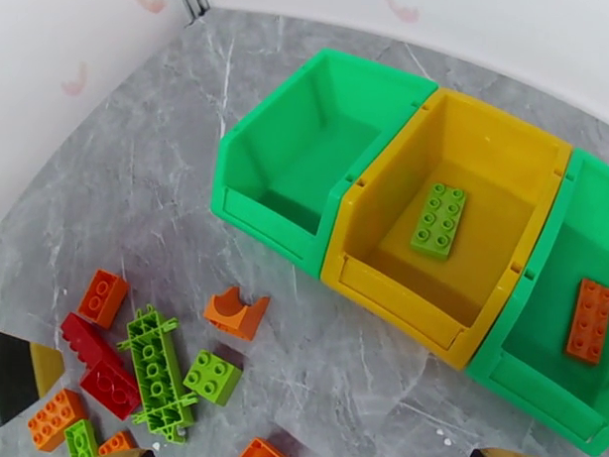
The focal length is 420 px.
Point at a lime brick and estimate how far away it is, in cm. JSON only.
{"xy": [438, 220], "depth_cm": 32.0}
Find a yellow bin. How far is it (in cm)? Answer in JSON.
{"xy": [397, 297], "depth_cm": 26.9}
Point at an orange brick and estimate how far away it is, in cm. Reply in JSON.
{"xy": [589, 320], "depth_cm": 25.8}
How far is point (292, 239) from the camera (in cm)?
31.1
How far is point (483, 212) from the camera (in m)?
0.33
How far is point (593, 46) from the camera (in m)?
0.31
